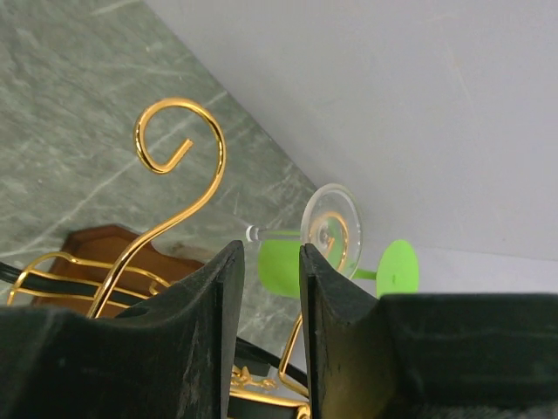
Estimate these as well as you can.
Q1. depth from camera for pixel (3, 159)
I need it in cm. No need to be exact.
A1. 32 centimeters

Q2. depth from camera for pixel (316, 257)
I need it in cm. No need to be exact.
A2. 12 centimeters

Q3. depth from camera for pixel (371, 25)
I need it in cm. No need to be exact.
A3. 31 centimeters

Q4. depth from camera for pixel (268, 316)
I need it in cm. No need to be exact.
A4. 56 centimeters

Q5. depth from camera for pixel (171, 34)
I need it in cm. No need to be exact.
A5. 43 centimeters

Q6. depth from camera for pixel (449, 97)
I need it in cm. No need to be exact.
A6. 34 centimeters

